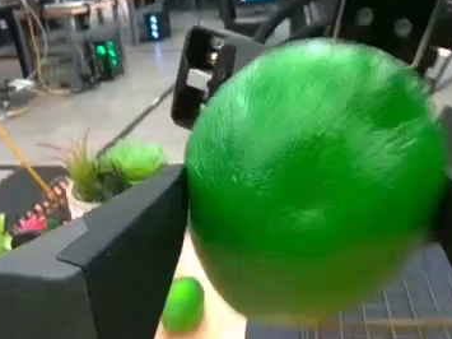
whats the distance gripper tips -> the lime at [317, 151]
29 mm
